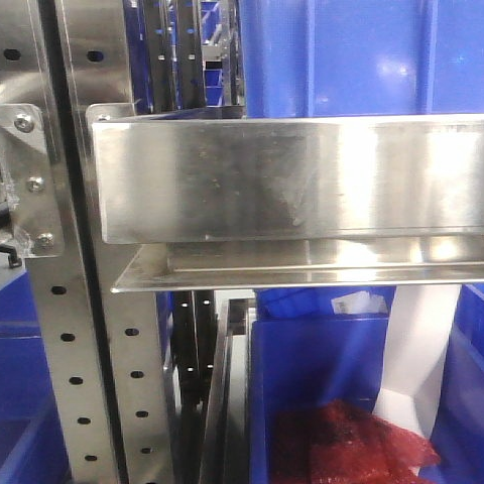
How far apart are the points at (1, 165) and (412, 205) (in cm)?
31.7
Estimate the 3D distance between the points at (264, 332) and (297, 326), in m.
0.062
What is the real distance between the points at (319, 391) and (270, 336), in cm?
14.5
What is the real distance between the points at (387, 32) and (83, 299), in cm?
33.2
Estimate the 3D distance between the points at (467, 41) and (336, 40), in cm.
7.5
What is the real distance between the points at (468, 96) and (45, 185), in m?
0.319
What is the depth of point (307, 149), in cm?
27.8
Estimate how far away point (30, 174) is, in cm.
40.2
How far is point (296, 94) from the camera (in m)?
0.284
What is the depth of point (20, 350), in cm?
88.9
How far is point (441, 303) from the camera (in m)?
0.859
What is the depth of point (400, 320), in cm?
88.4
